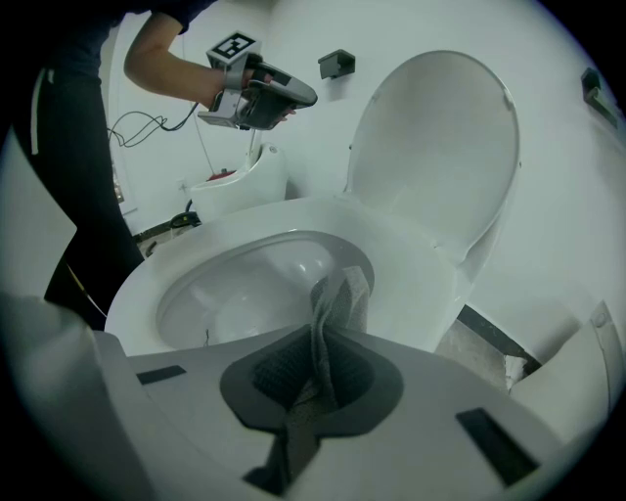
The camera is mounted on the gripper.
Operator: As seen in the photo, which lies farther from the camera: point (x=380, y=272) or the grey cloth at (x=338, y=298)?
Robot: point (x=380, y=272)
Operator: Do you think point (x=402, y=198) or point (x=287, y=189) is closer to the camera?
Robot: point (x=402, y=198)
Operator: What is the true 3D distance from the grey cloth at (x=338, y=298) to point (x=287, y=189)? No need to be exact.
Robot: 1454 mm
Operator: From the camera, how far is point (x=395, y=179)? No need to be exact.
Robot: 286 mm
